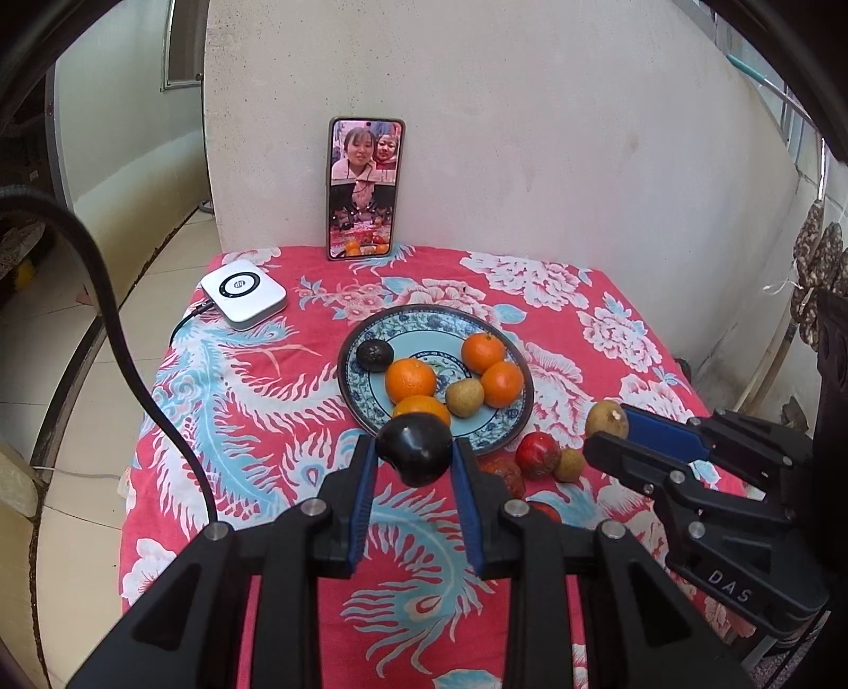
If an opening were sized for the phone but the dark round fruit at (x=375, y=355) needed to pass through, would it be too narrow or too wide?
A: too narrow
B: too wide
B: too wide

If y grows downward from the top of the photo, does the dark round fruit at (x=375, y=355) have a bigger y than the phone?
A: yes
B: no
A: yes

